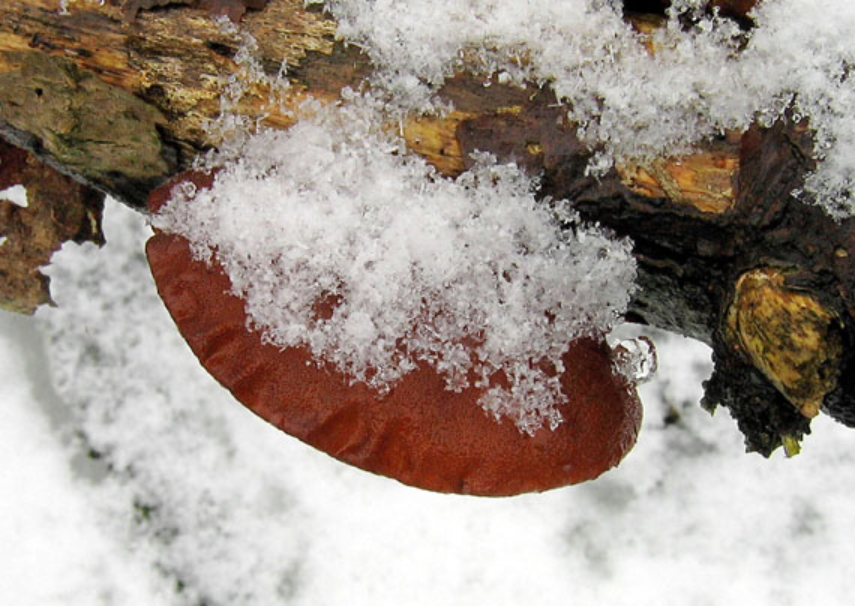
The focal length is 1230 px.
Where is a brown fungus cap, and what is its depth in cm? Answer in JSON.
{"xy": [413, 402], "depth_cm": 13.1}
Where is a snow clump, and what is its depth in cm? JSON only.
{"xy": [407, 260], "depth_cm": 13.5}
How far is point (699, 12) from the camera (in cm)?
13.2
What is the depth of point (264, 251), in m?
0.135
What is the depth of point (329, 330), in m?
0.133
